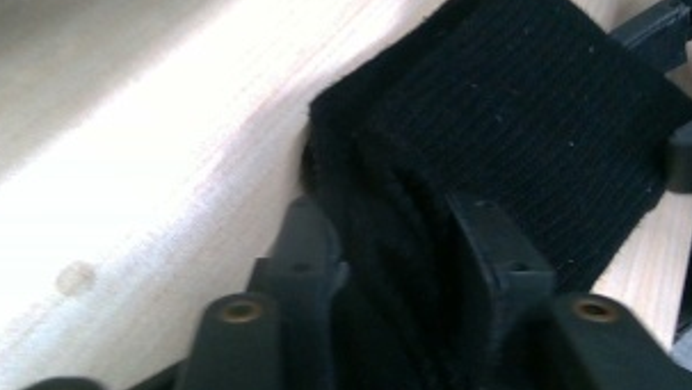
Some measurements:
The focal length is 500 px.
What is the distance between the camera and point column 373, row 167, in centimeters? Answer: 9.7 centimeters
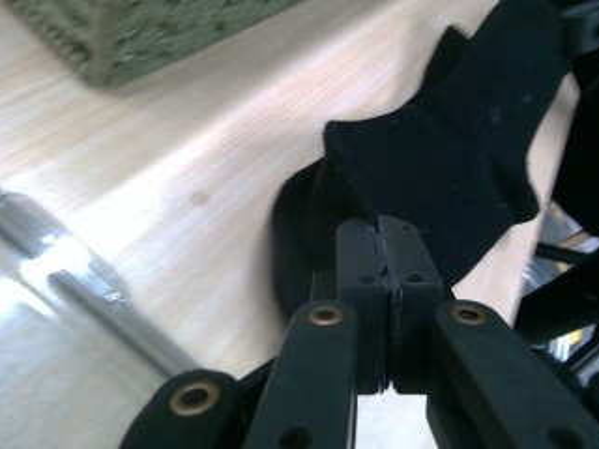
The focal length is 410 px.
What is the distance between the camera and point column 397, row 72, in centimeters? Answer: 23.9 centimeters
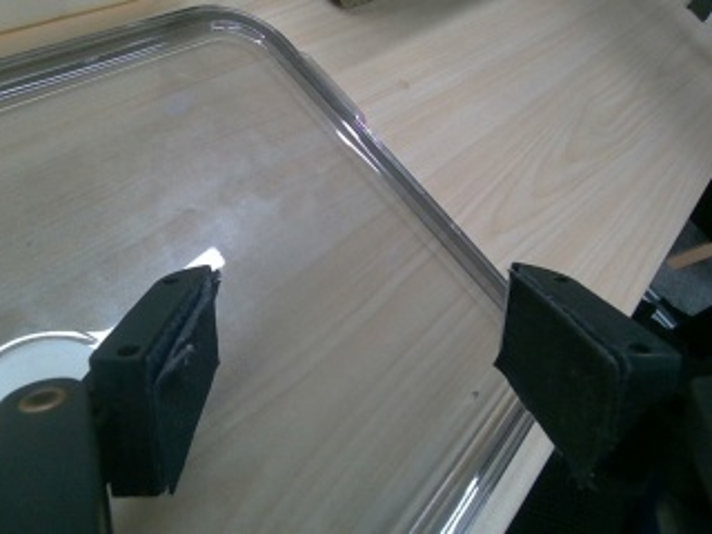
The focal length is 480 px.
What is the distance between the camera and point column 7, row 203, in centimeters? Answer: 13.2 centimeters
